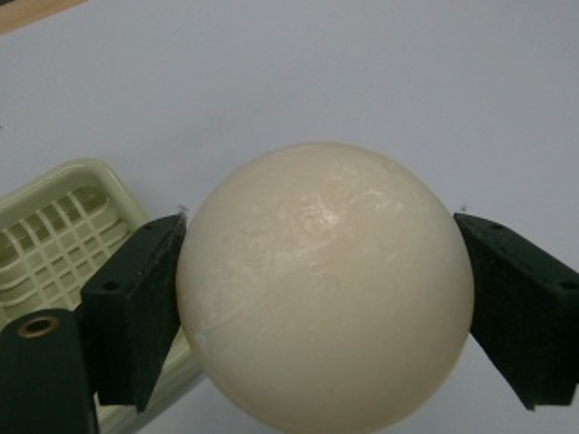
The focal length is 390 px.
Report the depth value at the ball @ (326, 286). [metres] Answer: Maybe 0.073 m.
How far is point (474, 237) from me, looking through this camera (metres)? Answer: That's 0.088 m.
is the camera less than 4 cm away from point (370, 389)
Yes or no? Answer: no
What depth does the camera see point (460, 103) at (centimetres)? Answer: Its depth is about 26.5 cm.
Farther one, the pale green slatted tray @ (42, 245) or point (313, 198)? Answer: The pale green slatted tray @ (42, 245) is further away.
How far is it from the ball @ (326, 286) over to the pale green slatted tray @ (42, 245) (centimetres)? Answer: roughly 17.9 cm
